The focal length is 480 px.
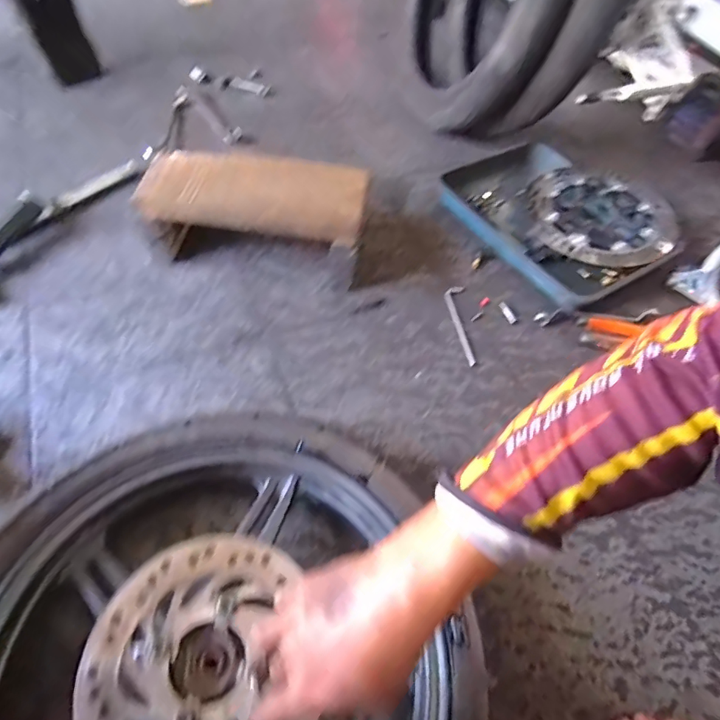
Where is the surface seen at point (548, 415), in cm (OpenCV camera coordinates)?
(10.5, 3.1, 26.9)

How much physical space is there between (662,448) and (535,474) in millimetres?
61

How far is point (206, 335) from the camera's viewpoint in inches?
25.73

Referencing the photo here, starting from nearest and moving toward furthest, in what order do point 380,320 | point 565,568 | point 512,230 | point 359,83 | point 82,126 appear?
point 565,568 < point 380,320 < point 512,230 < point 82,126 < point 359,83

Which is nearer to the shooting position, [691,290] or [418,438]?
[418,438]

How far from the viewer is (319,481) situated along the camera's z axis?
48.9 centimetres

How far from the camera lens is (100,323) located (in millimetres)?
654

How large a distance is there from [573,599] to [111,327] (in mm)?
648

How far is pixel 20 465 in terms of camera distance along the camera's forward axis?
0.535 m

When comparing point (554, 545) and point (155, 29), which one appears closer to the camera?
point (554, 545)

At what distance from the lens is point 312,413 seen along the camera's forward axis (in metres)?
0.605

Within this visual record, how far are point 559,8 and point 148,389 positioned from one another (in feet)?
2.706

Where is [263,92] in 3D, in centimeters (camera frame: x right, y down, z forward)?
(-20.1, -55.8, 100.8)

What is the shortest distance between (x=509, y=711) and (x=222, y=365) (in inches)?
18.94

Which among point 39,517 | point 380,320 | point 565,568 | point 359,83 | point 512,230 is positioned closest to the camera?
point 39,517

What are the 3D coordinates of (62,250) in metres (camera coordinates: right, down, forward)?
(-0.441, -0.162, 0.715)

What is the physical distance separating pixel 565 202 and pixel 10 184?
955 mm

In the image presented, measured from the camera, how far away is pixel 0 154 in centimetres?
86.0

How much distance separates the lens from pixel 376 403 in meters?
0.622

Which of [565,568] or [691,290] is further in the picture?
[691,290]

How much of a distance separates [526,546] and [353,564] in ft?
0.351

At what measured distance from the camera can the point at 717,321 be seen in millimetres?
238

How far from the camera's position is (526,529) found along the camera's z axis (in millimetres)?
264
